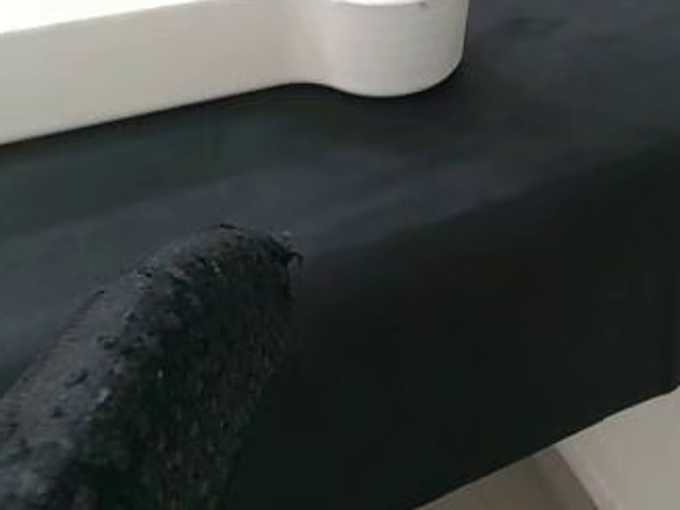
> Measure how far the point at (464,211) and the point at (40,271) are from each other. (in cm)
10.5 centimetres or so.
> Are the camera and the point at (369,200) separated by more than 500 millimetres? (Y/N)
N
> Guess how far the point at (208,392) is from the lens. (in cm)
Depth: 8.3 centimetres.
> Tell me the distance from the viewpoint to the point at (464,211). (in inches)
That's 8.7 inches.
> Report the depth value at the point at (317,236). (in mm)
Roughly 217 millimetres.
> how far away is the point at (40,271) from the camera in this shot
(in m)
Roughly 0.218 metres.
